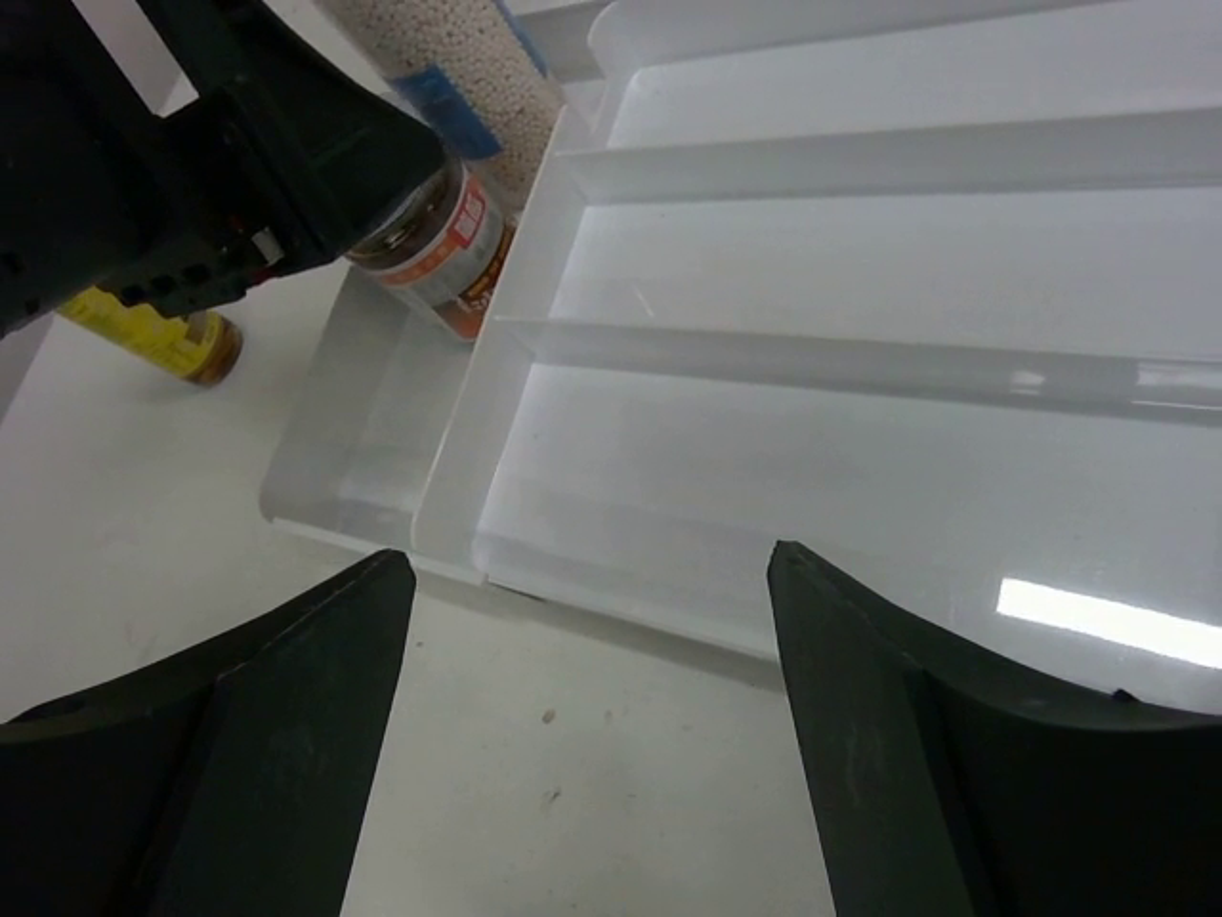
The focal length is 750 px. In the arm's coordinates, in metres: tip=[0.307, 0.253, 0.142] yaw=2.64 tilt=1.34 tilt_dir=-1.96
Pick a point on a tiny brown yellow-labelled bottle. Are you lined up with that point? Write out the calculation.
Tiny brown yellow-labelled bottle: pixel (197, 348)
Spot straight below the gripper: (757, 657)
Error right in the picture ≈ -0.302 m
Error up in the picture ≈ 0.197 m
Picture right, in the arm's axes = (cos(yaw), sin(yaw)) = (cos(2.64), sin(2.64)) = (-0.877, 0.481)
Picture up, in the arm's axes = (-sin(yaw), cos(yaw)) = (-0.481, -0.877)
Move = error right × picture right + error up × picture up = -0.302 × (-0.877, 0.481) + 0.197 × (-0.481, -0.877) = (0.170, -0.318) m
Target = tip + move = (0.307, 0.253) + (0.170, -0.318) = (0.477, -0.065) m
Distance to move = √(0.170² + (-0.318)²) = 0.361 m
Lined up (within 0.02 m)? 0.361 ≥ 0.02, so no
